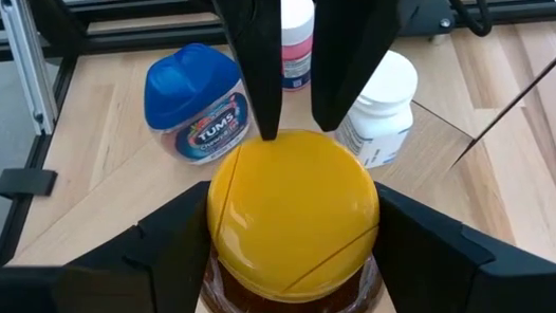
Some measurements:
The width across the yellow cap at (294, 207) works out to 4.4 cm.
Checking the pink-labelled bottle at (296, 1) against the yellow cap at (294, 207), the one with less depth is the yellow cap.
